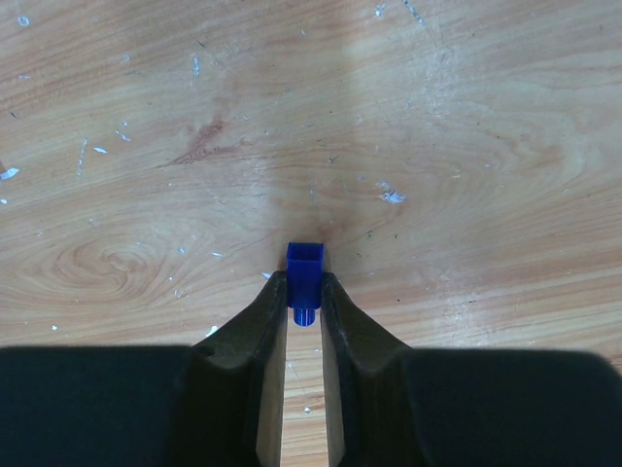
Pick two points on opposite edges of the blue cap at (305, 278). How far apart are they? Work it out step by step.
Actual size ≈ 3.2 cm
Opposite edges: (305, 243), (305, 325)
Size in pixels = 325 − 243 = 82 px
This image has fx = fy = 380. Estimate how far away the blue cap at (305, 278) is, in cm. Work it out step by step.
Depth = focal length × actual size ÷ size in pixels = 380 × 3.2 ÷ 82 = 14.8 cm
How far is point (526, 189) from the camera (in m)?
0.126
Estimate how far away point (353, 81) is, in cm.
11.2
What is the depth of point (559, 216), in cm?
13.0
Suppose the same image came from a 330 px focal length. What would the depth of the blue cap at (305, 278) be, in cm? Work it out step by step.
Depth = focal length × actual size ÷ size in pixels = 330 × 3.2 ÷ 82 = 12.9 cm
